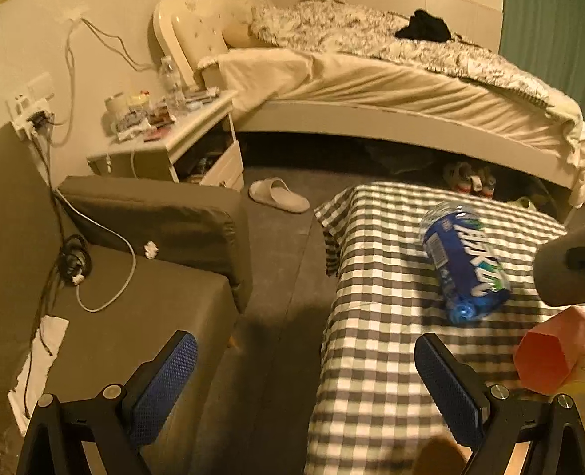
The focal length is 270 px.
[request] Find the depth of the spot at column 136, row 64.
Options: 48 centimeters | 80 centimeters
[reply] 80 centimeters
[request] Tell which is farther away: the spot at column 135, row 261 or the spot at column 337, row 429.
Options: the spot at column 135, row 261 | the spot at column 337, row 429
[reply] the spot at column 135, row 261
[request] Estimate how far the spot at column 520, row 197 lies from the spot at column 136, row 64 in the physical scene.
Options: 58 centimeters | 105 centimeters | 193 centimeters
[reply] 193 centimeters
